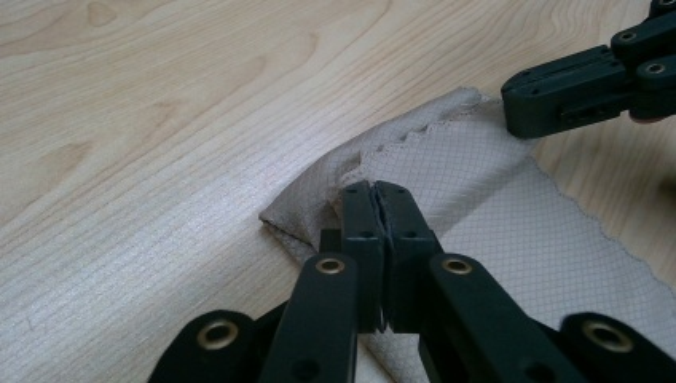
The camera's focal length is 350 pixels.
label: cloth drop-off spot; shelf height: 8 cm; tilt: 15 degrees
Q: depth of the cloth @ (510,232)
A: about 15.3 cm
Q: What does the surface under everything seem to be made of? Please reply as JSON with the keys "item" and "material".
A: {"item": "surface", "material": "wood or wood-look laminate"}
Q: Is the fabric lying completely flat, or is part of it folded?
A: Partly folded over
Q: What distance separates pixel (270,96) from the camera?
A: about 15.6 cm
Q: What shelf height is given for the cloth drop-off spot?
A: 8 cm
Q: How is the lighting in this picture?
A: The light is soft and a bit dim, with a pale sheen on the left side of the surface.
